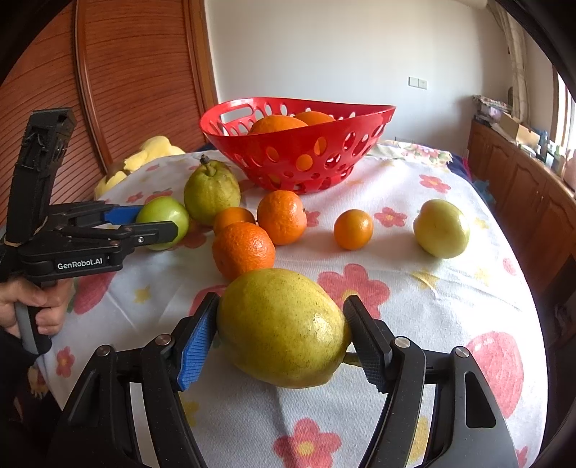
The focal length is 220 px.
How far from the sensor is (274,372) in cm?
7.8

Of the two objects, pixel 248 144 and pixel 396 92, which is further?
pixel 396 92

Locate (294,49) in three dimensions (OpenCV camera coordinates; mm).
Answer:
(105, -1654, 1417)

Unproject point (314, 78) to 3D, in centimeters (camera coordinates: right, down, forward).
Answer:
(28.8, -140.8, 157.9)

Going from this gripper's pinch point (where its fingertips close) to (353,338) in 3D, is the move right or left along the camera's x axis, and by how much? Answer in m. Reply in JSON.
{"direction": "right", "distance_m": 0.031}

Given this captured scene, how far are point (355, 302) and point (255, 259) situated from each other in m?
0.071

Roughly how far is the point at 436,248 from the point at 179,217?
223 millimetres

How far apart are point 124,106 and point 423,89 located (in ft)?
6.912

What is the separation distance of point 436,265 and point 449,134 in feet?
6.982

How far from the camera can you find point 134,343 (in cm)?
12.4

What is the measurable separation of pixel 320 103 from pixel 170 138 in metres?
0.935

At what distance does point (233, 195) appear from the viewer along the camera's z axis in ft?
0.641

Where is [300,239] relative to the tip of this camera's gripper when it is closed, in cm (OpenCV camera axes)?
(1.5, -3.5, 6.6)

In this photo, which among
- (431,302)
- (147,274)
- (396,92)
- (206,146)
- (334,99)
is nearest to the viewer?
(431,302)

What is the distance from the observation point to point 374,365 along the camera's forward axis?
6.7 centimetres

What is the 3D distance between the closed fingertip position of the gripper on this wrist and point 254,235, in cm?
4.7

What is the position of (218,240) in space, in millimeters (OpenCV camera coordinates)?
(-44, 2, 150)

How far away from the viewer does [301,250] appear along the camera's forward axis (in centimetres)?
18.6

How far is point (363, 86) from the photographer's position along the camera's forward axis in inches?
58.72

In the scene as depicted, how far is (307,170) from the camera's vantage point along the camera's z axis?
0.678ft

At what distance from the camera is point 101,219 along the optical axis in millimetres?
164

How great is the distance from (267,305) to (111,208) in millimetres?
193

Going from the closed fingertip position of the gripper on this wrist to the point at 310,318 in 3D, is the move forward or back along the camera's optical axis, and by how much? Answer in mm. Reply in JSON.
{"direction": "back", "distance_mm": 47}

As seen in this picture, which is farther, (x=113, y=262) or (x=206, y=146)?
(x=206, y=146)

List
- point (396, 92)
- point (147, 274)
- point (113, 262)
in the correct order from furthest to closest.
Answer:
point (396, 92)
point (147, 274)
point (113, 262)

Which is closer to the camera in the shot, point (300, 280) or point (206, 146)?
point (300, 280)
